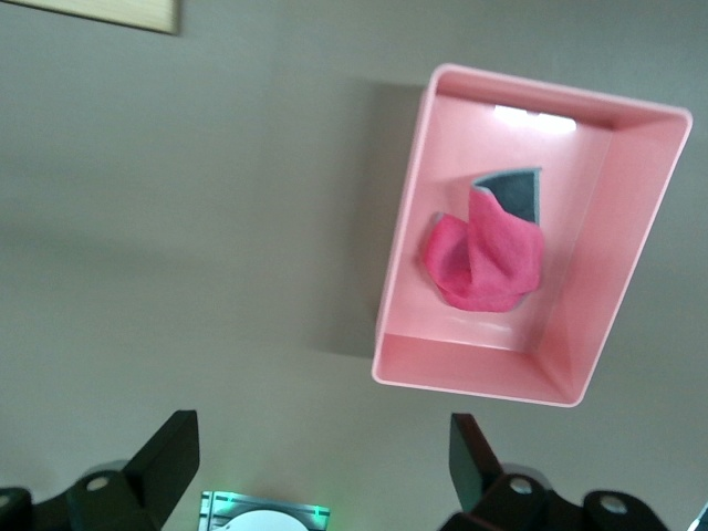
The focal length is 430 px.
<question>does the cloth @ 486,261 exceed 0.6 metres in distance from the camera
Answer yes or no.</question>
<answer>no</answer>
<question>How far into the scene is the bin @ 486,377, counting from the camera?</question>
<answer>0.502 metres</answer>
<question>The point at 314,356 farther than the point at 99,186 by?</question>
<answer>0.077 metres</answer>
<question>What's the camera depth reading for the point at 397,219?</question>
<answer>0.509 metres</answer>
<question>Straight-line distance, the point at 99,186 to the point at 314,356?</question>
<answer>0.330 metres</answer>
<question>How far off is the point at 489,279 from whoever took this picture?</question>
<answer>0.471 metres</answer>
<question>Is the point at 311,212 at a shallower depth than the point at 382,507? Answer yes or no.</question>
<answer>yes</answer>
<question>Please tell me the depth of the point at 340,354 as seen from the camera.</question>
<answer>0.566 metres</answer>
